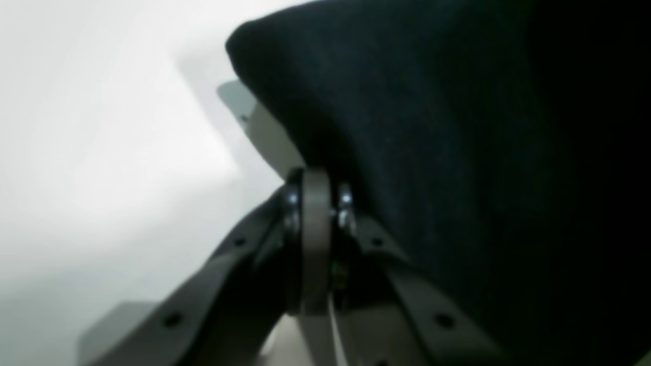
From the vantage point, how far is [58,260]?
11.2cm

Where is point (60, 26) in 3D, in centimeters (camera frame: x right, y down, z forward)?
(-9.6, -5.7, 12.2)

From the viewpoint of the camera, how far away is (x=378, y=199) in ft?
0.38

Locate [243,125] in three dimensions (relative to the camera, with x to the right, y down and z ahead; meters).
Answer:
(-0.031, -0.022, 0.130)

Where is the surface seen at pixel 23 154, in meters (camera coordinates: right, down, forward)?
(-0.103, -0.010, 0.113)

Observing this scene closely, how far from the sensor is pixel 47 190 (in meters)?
0.11

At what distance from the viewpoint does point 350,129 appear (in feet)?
0.38

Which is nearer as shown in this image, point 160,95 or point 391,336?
point 391,336

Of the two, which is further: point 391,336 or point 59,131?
point 59,131

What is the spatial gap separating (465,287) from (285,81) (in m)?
0.10

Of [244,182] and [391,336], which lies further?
[244,182]

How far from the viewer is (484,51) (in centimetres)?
14.5

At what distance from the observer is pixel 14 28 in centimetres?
11.9

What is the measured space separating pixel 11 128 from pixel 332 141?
110mm

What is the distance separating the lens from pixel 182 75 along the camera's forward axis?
0.419 ft

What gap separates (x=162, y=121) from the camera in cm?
12.4

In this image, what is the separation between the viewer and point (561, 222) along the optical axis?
144mm

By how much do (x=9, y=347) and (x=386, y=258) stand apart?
0.13 metres

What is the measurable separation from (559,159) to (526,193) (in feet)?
0.07

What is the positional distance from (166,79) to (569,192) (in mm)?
167
